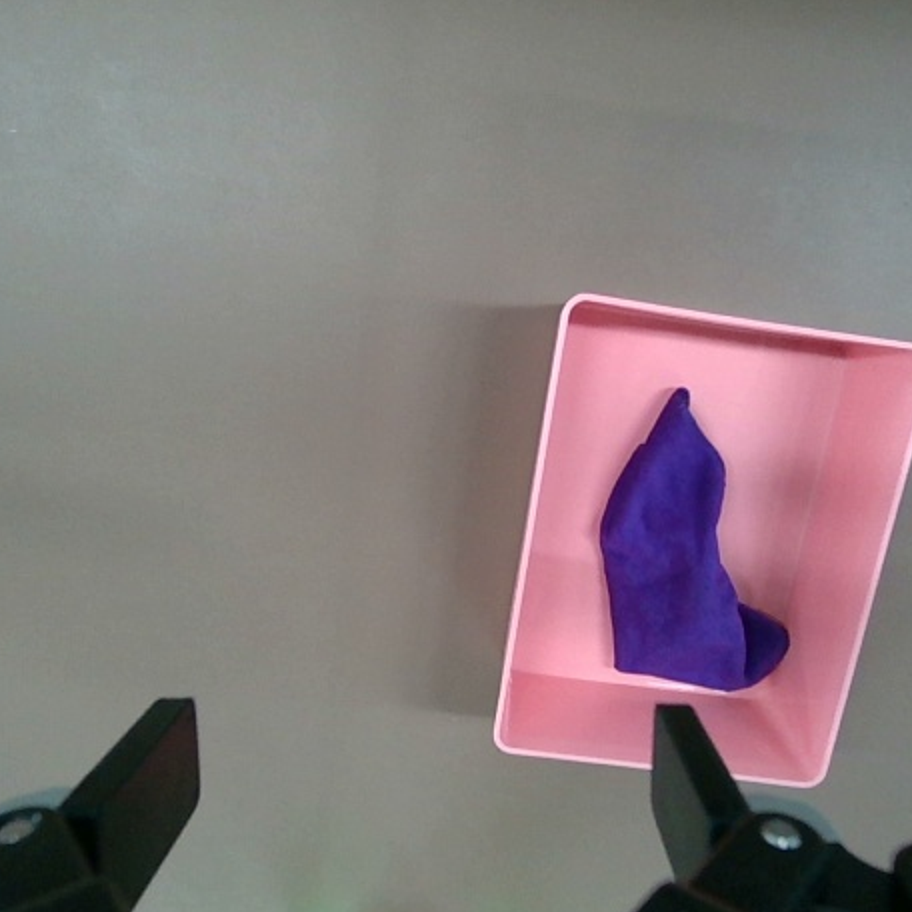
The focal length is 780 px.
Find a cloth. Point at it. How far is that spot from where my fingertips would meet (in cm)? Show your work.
Where the fingertips would meet: at (434, 720), depth ≈ 16.4 cm
Cloth: at (679, 559), depth ≈ 58.5 cm
Ahead = object depth − fingertip depth = 58.5 − 16.4 = 42.1 cm
Right of the fingertips ≈ 15.7 cm
Down from the fingertips ≈ 3.1 cm
Total distance = √(ahead² + right² + down²) = √(42.1² + 15.7² + 3.1²) = 45.0 cm
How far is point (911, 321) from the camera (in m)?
0.580
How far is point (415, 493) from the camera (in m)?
0.606
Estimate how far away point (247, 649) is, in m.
0.633
